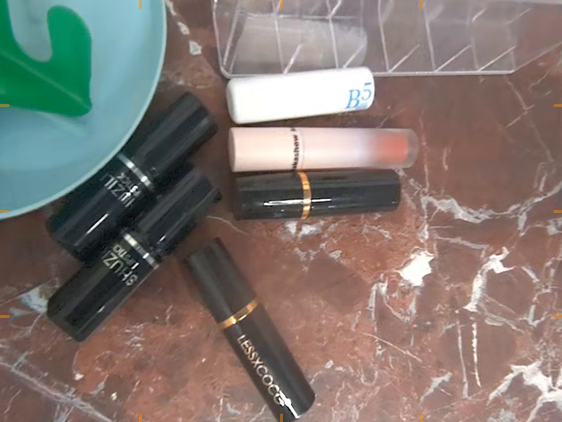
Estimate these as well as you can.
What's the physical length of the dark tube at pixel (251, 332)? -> 79 mm.
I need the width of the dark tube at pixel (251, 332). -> 19 mm.
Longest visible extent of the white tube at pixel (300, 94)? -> 71 mm.
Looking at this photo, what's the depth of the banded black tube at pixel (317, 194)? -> 190 mm.
